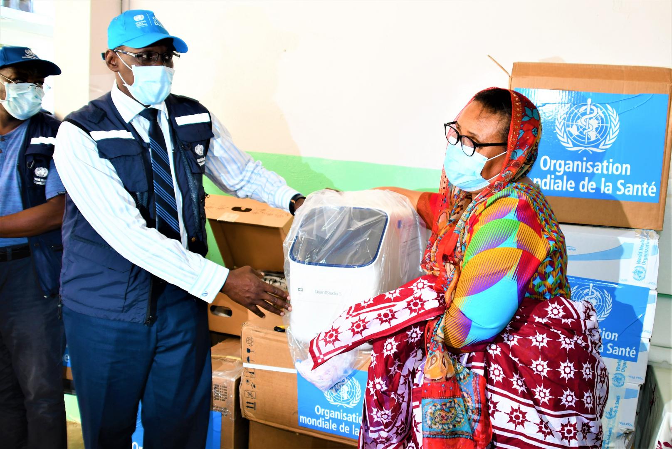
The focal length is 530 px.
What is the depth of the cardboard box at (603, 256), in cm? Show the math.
Opposite edges: (566, 251), (659, 258)
Actual size ~ 32.3 cm
Size in the image = sqrt((659 - 566)**2 + (258 - 251)**2) = 93 px
Depth = focal length * actual size / size in the image = 530 * 32.3 / 93 = 184.1 cm
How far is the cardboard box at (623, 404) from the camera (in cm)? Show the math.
Opposite edges: (613, 379), (604, 435)
Actual size ~ 20.8 cm
Size in the image = sqrt((613 - 604)**2 + (435 - 379)**2) = 57 px
Depth = focal length * actual size / size in the image = 530 * 20.8 / 57 = 193.4 cm
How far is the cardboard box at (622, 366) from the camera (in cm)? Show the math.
Opposite edges: (601, 353), (648, 353)
Actual size ~ 16.8 cm
Size in the image = 648 - 601 = 47 px
Depth = focal length * actual size / size in the image = 530 * 16.8 / 47 = 189.4 cm
